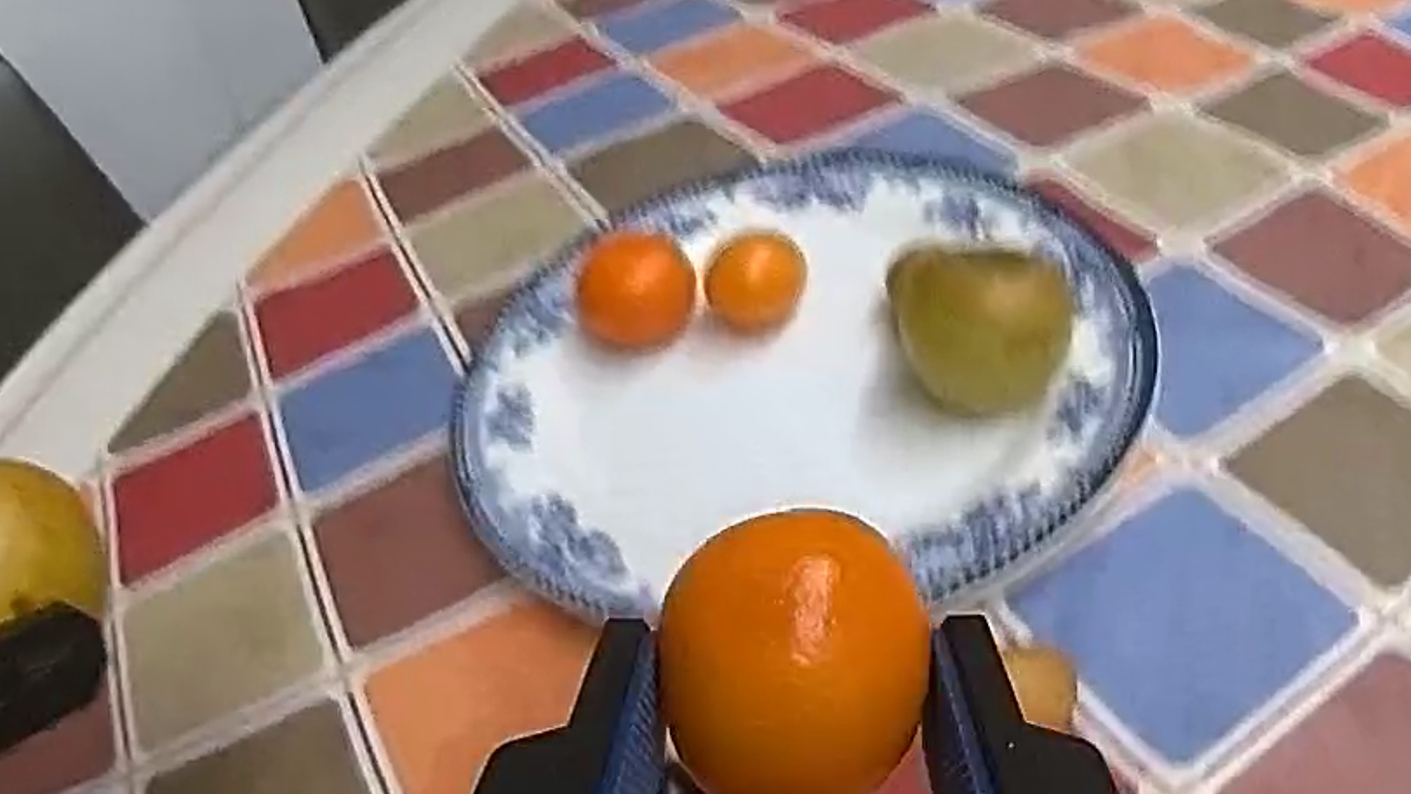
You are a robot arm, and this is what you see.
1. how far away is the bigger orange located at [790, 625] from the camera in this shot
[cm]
10.8
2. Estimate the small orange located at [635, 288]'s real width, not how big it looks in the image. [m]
0.039
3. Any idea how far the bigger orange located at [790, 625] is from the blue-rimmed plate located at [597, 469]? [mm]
213
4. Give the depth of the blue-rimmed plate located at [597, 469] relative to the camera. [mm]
313
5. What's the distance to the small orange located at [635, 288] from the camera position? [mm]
339
